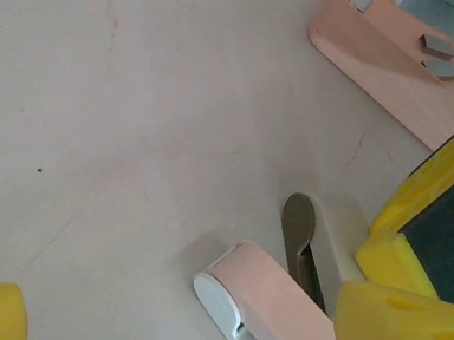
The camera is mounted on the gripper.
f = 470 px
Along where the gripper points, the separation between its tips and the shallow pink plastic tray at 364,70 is 19.5 centimeters.
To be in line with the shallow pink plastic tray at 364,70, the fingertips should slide 11.1 centimeters to the right.
